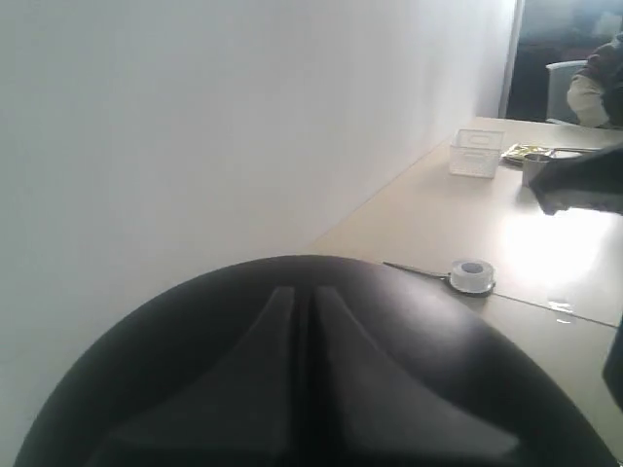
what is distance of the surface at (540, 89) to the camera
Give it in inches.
91.4 inches
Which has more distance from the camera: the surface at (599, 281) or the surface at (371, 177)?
The surface at (371, 177)
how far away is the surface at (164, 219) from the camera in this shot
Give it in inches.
24.6 inches
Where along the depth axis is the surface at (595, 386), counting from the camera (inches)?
24.8 inches
